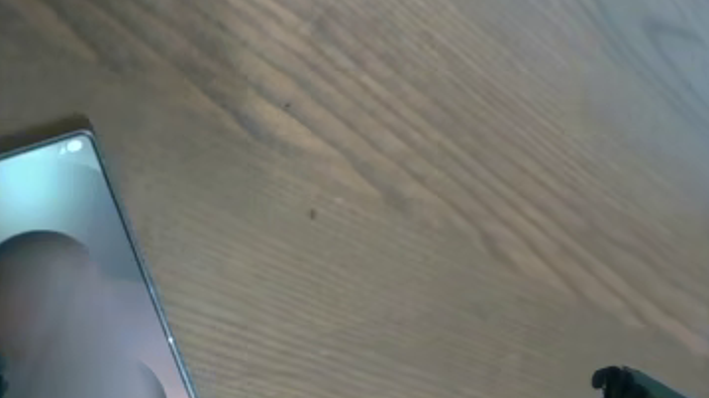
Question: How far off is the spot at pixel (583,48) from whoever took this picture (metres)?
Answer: about 0.481 metres

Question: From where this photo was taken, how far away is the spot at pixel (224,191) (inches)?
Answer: about 11.2 inches

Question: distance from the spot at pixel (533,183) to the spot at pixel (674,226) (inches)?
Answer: about 7.5 inches

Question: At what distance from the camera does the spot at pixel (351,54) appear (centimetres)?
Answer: about 33.8 centimetres

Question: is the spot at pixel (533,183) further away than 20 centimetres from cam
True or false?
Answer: true

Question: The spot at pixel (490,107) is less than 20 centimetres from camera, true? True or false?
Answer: false

